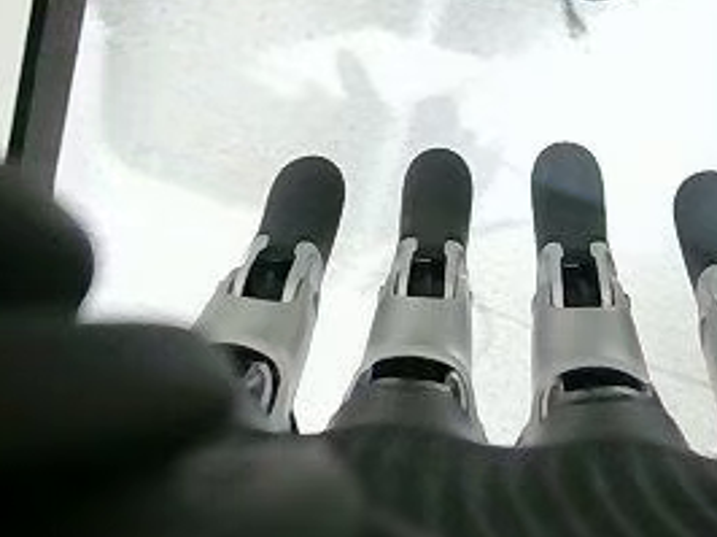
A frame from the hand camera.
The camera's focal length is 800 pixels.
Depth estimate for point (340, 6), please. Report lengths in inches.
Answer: About 21.8 in.
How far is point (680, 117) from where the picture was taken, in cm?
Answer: I'd estimate 53.1 cm.
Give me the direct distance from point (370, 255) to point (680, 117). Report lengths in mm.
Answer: Around 246 mm, point to point.
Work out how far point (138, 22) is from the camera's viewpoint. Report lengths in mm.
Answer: Roughly 581 mm from the viewpoint.
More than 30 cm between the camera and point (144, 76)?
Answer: yes
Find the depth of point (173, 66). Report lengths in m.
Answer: Its depth is about 0.589 m.
